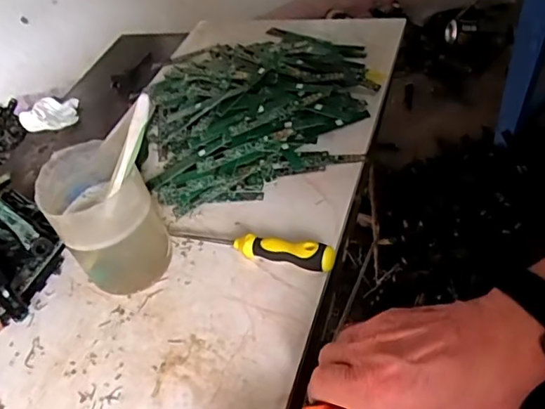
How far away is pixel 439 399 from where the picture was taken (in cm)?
27.8

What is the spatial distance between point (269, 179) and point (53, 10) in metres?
0.929

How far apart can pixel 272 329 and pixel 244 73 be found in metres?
0.280

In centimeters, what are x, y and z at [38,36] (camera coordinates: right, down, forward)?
(-53.2, -38.0, 120.7)

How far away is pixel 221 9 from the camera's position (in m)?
1.241

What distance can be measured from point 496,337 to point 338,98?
322mm

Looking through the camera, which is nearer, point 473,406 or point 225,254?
point 473,406

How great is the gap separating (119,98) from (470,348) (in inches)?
20.38

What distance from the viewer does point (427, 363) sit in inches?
11.34

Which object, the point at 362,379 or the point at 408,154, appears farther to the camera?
the point at 408,154

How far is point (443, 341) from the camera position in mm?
293

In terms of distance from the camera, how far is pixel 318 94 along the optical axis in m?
0.518

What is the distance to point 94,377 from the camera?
387 mm

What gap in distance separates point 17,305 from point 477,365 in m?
0.338

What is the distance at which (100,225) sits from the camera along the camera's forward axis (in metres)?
0.380

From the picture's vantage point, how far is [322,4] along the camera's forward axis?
51.12 inches

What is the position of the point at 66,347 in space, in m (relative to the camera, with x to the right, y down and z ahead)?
(-0.159, 0.110, 0.410)

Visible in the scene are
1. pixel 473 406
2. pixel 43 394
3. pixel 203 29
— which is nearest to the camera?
pixel 473 406

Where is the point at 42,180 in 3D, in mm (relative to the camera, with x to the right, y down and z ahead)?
(-171, -18, 396)

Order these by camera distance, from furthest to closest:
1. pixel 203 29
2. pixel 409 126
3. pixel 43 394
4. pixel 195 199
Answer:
pixel 409 126 > pixel 203 29 > pixel 195 199 > pixel 43 394

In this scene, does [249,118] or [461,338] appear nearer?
[461,338]

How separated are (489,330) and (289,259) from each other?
171 millimetres

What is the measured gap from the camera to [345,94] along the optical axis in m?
0.550
